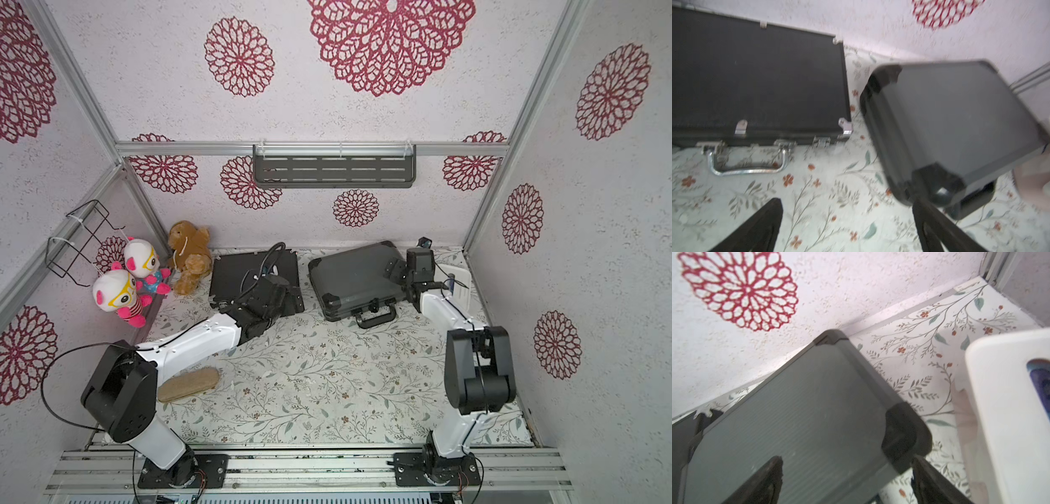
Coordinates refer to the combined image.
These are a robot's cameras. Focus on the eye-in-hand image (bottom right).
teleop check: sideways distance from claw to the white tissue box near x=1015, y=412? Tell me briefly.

About 6.0 inches to the right, I think.

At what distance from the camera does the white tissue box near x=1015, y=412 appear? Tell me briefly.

Roughly 5.3 inches from the viewpoint.

